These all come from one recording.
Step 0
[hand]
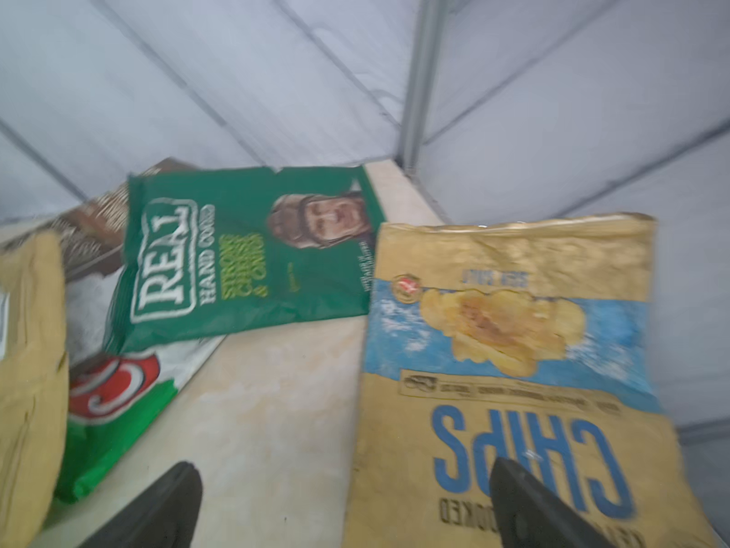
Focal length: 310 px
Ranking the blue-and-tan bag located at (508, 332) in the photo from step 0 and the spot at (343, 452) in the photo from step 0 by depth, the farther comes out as the blue-and-tan bag located at (508, 332) in the photo from step 0.
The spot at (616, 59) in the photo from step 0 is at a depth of 25.3 centimetres.
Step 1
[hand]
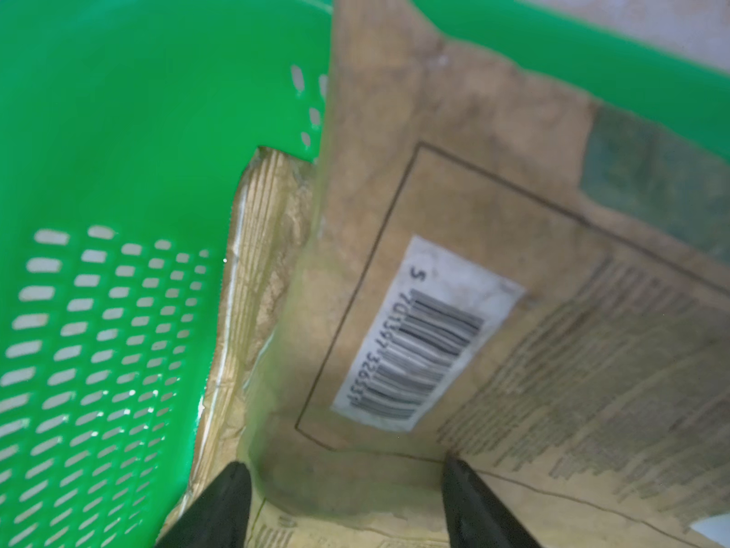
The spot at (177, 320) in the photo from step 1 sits 11.0 centimetres from the camera.
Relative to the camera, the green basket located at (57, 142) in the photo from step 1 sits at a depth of 6.5 centimetres.
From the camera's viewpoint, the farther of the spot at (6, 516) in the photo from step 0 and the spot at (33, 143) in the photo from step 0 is the spot at (33, 143) in the photo from step 0.
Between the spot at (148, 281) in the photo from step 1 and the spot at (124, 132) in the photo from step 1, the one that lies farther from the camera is the spot at (148, 281) in the photo from step 1.
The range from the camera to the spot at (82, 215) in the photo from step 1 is 7.3 centimetres.
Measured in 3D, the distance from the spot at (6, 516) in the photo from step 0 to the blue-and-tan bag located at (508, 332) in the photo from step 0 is 31.9 centimetres.
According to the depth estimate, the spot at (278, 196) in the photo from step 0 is 31.6 centimetres from the camera.
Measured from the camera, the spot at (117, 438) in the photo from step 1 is 10.2 centimetres away.
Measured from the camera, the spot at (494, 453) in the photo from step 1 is 9.1 centimetres away.
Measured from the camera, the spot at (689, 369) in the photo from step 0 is 23.3 centimetres away.
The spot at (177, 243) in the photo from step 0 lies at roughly 25.8 centimetres from the camera.
